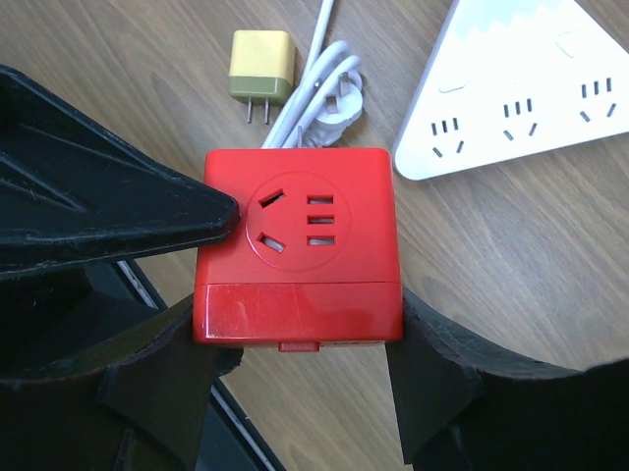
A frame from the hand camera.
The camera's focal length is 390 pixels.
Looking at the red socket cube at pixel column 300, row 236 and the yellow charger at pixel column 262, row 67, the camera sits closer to the red socket cube.
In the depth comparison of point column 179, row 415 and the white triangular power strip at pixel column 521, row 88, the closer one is point column 179, row 415.
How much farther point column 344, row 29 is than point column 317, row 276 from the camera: 6.5 inches.
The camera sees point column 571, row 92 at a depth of 8.5 inches.
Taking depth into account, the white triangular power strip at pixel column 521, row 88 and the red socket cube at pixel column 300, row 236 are 7.2 inches apart.
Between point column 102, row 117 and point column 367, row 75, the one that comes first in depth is point column 367, row 75.
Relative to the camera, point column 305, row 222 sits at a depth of 4.5 inches.
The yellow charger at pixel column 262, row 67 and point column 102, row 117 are 6.2 inches apart.
